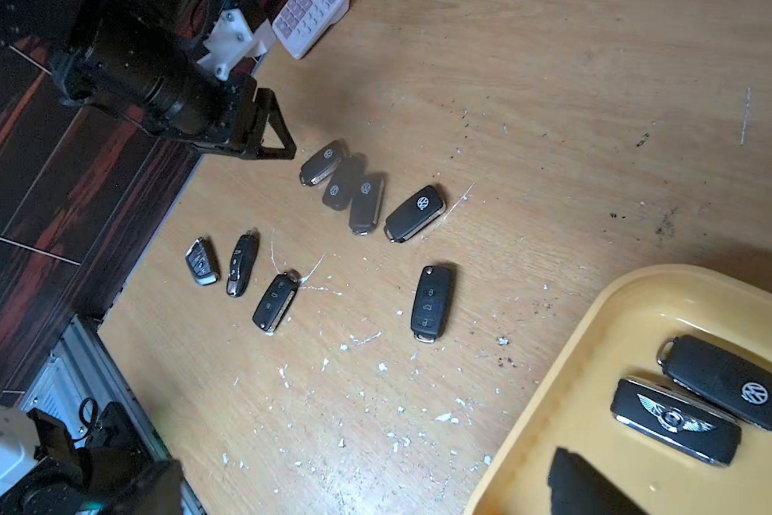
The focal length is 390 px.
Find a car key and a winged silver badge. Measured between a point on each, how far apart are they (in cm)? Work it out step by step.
Car key: at (704, 368), depth ≈ 26.1 cm
Winged silver badge: at (673, 419), depth ≈ 25.9 cm
Gap in the image plane ≈ 3.9 cm
Depth gap = 26.1 − 25.9 = 0.2 cm
Distance = √(gap in the image plane² + depth gap²) = √(3.9² + 0.2²) = 3.9 cm
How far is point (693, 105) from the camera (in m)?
0.338
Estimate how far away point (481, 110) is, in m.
0.437
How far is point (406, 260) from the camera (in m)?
0.417
